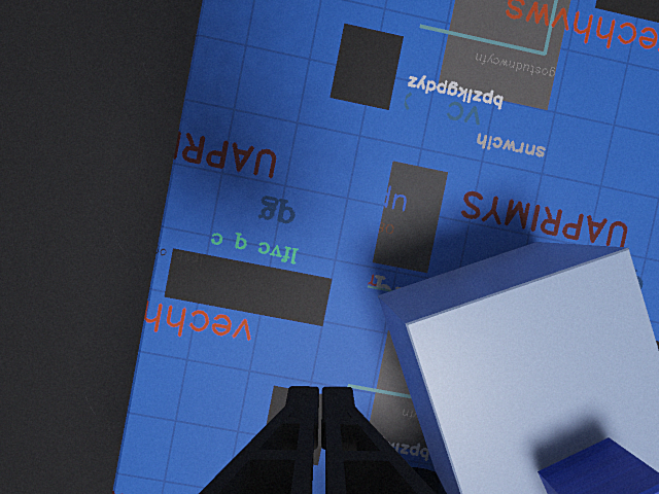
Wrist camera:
Input: In the direction the gripper is pointing, how far off is the box at 527,363 in metres? Just the number.
Output: 0.056
Input: Before approaching the surface at 625,19, how far must I move horizontally and vertically to be lined up in metres? Just the number. Positive means right and up.
Output: 0.178, 0.162
Input: What is the depth gap between the gripper fingertips and the surface at 625,19, along the approach direction only in metres? Just the number.
Output: 0.148
Input: What is the remaining forward travel for the fingers to reach the surface at 509,412 in metres? Just the number.
Output: 0.054
Input: Homework: in the wrist camera image, how far above or below the gripper axis is the surface at 509,412 in metres? Just the number. Count up as positive.
Output: -0.033
Input: Side offset from my fingertips to the box at 527,363 in metres? Just the number. Use signs: + is right.
Output: 0.087
Input: Compute the distance along the gripper's forward axis from the finger tips to the surface at 147,380. Give it in metres. Just the number.
Output: 0.125
Input: The surface at 509,412 on the left side of the tool? True or false?
Output: False
